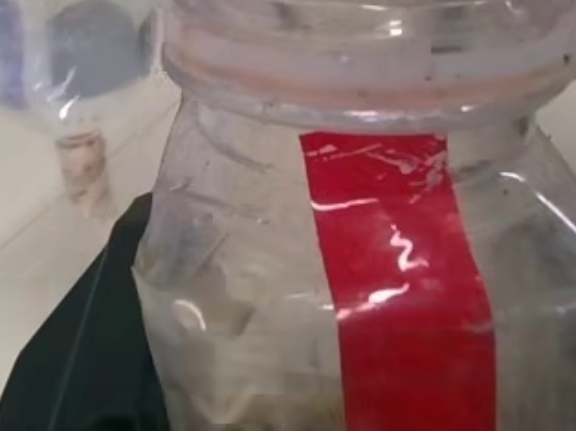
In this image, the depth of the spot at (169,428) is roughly 0.065 meters.
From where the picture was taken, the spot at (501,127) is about 0.064 meters away.
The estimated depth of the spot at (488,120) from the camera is 0.063 meters.
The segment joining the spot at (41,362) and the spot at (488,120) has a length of 0.045 meters.
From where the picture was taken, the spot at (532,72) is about 0.062 meters away.
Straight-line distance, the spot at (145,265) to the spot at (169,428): 0.015 meters.
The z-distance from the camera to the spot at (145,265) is 0.069 meters.
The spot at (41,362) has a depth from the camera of 0.066 meters.
